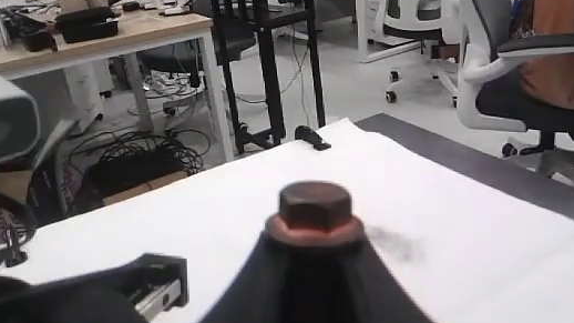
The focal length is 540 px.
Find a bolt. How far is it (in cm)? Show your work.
Position in the image: (309, 204)
Opposite edges: (279, 207), (351, 207)
Size in pixels = 351 - 279 = 72 px
True size ~ 1.5 cm
Depth = focal length * true size / size in pixels = 540 * 1.5 / 72 = 11.2 cm
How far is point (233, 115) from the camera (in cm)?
251.6
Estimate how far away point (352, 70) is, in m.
3.489
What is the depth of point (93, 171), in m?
2.006
